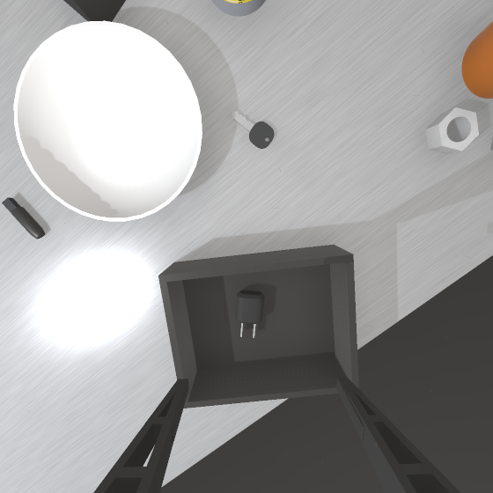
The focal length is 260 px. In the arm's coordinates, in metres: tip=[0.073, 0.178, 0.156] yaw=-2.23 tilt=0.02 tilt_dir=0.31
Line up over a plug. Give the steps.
Plug: pixel (249, 308)
Where the gripper would land: (255, 302)
Error right in the picture ~ -0.006 m
Error up in the picture ~ -0.006 m
Picture right, in the arm's axes = (cos(yaw), sin(yaw)) = (cos(-2.23), sin(-2.23)) = (-0.612, -0.790)
Picture up, in the arm's axes = (-sin(yaw), cos(yaw)) = (0.790, -0.612)
Move = error right * picture right + error up * picture up = -0.006 * (-0.612, -0.790) + (-0.006) * (0.790, -0.612) = (-0.001, 0.008) m
Target = tip + move = (0.073, 0.178) + (-0.001, 0.008) = (0.072, 0.186) m
Distance to move = sqrt((-0.001)**2 + 0.008**2) = 0.008 m
Lined up before moving (within 0.02 m)? 0.008 < 0.02, so yes
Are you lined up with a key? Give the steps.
Key: pixel (256, 130)
Where the gripper would land: (255, 302)
Error right in the picture ~ 0.001 m
Error up in the picture ~ 0.159 m
Picture right, in the arm's axes = (cos(yaw), sin(yaw)) = (cos(-2.23), sin(-2.23)) = (-0.612, -0.790)
Picture up, in the arm's axes = (-sin(yaw), cos(yaw)) = (0.790, -0.612)
Move = error right * picture right + error up * picture up = 0.001 * (-0.612, -0.790) + 0.159 * (0.790, -0.612) = (0.125, -0.098) m
Target = tip + move = (0.073, 0.178) + (0.125, -0.098) = (0.198, 0.080) m
Distance to move = sqrt(0.125**2 + (-0.098)**2) = 0.159 m
Lined up (within 0.02 m)? 0.159 >= 0.02, so no
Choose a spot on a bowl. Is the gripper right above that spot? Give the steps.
Bowl: pixel (107, 121)
Where the gripper would land: (255, 302)
Error right in the picture ~ -0.134 m
Error up in the picture ~ 0.168 m
Picture right, in the arm's axes = (cos(yaw), sin(yaw)) = (cos(-2.23), sin(-2.23)) = (-0.612, -0.790)
Picture up, in the arm's axes = (-sin(yaw), cos(yaw)) = (0.790, -0.612)
Move = error right * picture right + error up * picture up = -0.134 * (-0.612, -0.790) + 0.168 * (0.790, -0.612) = (0.215, 0.003) m
Target = tip + move = (0.073, 0.178) + (0.215, 0.003) = (0.288, 0.181) m
Distance to move = sqrt(0.215**2 + 0.003**2) = 0.215 m
Lined up (within 0.02 m)? 0.215 >= 0.02, so no
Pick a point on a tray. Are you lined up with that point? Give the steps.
Tray: pixel (286, 336)
Where the gripper would land: (255, 302)
Error right in the picture ~ 0.034 m
Error up in the picture ~ -0.045 m
Picture right, in the arm's axes = (cos(yaw), sin(yaw)) = (cos(-2.23), sin(-2.23)) = (-0.612, -0.790)
Picture up, in the arm's axes = (-sin(yaw), cos(yaw)) = (0.790, -0.612)
Move = error right * picture right + error up * picture up = 0.034 * (-0.612, -0.790) + (-0.045) * (0.790, -0.612) = (-0.056, 0.001) m
Target = tip + move = (0.073, 0.178) + (-0.056, 0.001) = (0.017, 0.179) m
Distance to move = sqrt((-0.056)**2 + 0.001**2) = 0.056 m
Lined up (within 0.02 m)? 0.056 >= 0.02, so no
